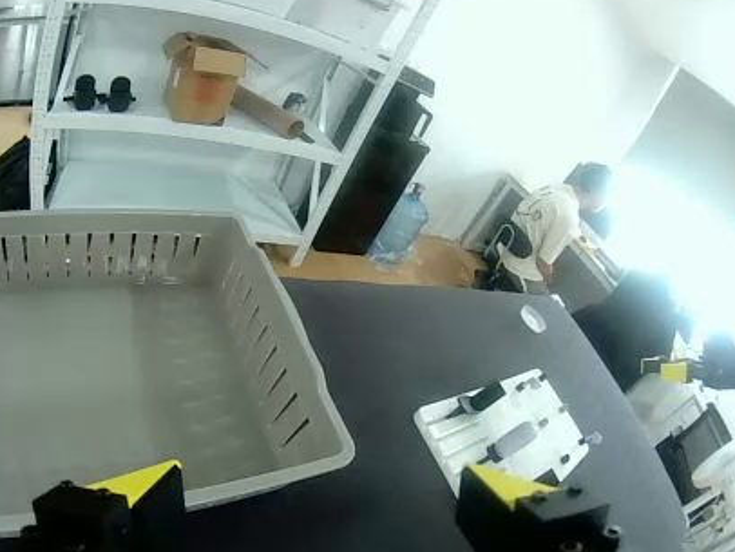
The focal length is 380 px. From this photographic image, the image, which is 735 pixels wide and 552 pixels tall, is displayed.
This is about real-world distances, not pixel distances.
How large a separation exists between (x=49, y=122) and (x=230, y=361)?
1.155 metres

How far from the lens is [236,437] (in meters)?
0.253

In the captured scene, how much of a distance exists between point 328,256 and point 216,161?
757 mm

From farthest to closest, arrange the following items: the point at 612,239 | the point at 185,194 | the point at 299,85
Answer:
the point at 612,239 → the point at 299,85 → the point at 185,194

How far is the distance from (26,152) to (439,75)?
2102 millimetres

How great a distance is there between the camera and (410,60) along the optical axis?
1.681 metres

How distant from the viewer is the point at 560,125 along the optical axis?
7.969 ft

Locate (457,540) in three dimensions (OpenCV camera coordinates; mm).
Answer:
(86, 223, 266)

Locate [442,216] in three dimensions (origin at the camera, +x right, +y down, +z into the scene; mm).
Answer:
(540, -433, 2681)

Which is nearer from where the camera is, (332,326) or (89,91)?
(332,326)

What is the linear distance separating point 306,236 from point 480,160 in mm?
1431

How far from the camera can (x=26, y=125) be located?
131.5 cm

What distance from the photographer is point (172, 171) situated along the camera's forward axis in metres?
1.616

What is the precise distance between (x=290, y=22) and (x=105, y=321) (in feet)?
3.600

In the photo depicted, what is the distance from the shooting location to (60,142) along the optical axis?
4.128ft

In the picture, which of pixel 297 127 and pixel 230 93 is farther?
pixel 297 127

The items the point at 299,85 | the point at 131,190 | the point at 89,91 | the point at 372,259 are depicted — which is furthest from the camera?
the point at 372,259

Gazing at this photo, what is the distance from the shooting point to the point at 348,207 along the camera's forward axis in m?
1.828

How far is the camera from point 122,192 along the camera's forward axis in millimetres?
1333

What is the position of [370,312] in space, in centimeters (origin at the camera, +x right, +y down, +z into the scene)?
(0.3, 4.3, 45.6)

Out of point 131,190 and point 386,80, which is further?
point 131,190

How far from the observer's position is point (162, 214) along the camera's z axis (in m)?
0.293

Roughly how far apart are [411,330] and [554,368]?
0.324m
